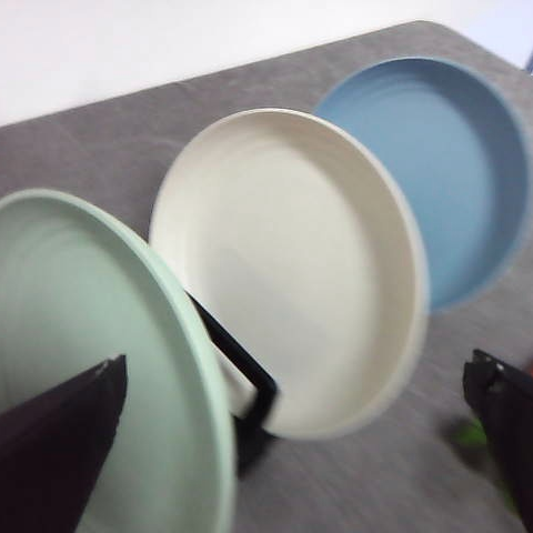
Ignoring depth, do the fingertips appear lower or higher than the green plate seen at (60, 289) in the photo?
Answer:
Lower
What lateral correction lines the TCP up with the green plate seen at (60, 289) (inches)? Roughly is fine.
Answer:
Left by 5 inches
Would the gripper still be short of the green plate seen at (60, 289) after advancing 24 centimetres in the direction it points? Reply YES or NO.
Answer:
NO
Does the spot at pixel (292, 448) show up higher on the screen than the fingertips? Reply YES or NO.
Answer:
NO
